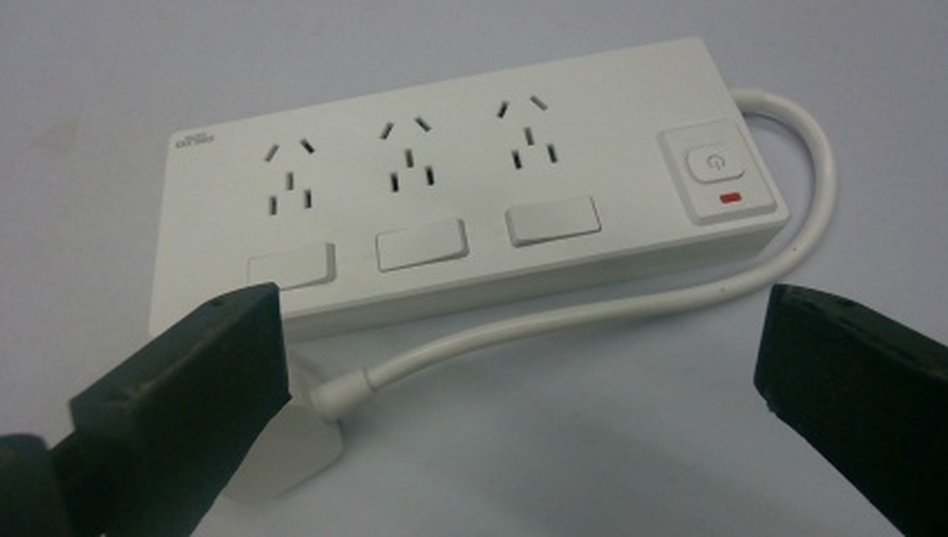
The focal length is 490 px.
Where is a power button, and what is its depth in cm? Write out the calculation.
Pixel: (716, 164)
Endpoints: (690, 166), (741, 159)
Span in pixels = √((741 − 690)² + (166 − 159)²) = 51 px
Physical span ≈ 1.7 cm
Depth = focal length × physical span / span in pixels = 490 × 1.7 / 51 = 16.3 cm
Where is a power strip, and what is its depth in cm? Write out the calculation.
Pixel: (508, 184)
Endpoints: (158, 250), (750, 141)
Span in pixels = √((750 − 158)² + (250 − 141)²) = 602 px
Physical span ≈ 20.8 cm
Depth = focal length × physical span / span in pixels = 490 × 20.8 / 602 = 16.9 cm
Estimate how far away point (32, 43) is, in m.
0.252
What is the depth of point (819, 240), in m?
0.173
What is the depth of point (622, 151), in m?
0.169
